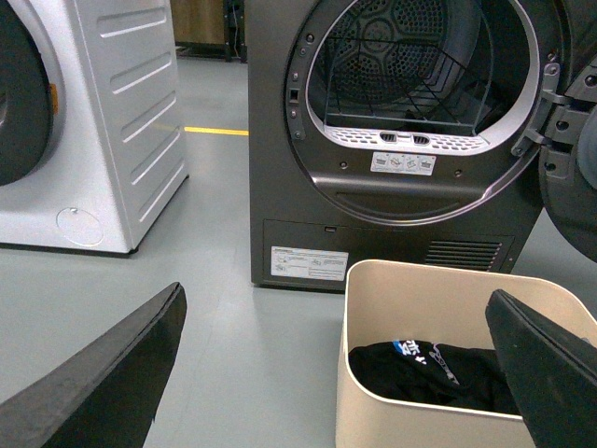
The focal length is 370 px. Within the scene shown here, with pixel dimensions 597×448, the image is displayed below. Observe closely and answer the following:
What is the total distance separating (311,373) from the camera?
2.276ft

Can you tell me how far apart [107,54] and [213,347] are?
64.3cm

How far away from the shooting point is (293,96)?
66.0 centimetres

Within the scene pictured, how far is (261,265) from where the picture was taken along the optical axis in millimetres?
859

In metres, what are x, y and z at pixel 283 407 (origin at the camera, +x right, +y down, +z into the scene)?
(-0.026, 0.306, 0.637)

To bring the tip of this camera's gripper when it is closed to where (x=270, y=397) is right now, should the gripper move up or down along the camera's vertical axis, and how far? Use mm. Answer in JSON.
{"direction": "down", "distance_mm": 276}

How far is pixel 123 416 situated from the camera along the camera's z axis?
0.073 m

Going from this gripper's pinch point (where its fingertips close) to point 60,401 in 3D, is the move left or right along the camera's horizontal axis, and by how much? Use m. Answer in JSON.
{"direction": "left", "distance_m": 0.049}

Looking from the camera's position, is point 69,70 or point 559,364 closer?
point 559,364

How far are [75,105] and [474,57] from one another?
87.0 centimetres

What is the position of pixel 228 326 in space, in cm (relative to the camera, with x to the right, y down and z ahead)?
(-14.8, 20.3, 78.4)

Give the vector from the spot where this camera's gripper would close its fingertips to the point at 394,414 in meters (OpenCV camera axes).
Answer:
(0.099, 0.193, 0.320)

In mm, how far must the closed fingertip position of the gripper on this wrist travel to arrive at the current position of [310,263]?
746

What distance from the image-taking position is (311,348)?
2.441 ft

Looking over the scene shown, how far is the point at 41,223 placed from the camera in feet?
2.966

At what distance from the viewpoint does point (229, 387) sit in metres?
0.665

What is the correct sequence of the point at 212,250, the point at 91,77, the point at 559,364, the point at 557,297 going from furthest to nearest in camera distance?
the point at 212,250
the point at 91,77
the point at 557,297
the point at 559,364

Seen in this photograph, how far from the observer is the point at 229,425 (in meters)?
0.609

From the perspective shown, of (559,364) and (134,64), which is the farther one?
(134,64)

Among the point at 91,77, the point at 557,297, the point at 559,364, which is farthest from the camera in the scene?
the point at 91,77

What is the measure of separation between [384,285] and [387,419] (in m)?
0.262

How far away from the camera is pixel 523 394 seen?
0.286 feet

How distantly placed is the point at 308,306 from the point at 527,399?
2.523 feet

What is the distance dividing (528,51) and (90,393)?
80.7cm

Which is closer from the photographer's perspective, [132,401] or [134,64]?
[132,401]

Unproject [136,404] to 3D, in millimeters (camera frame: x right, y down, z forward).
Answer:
(-34, 36, 77)

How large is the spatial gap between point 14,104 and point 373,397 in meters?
0.808
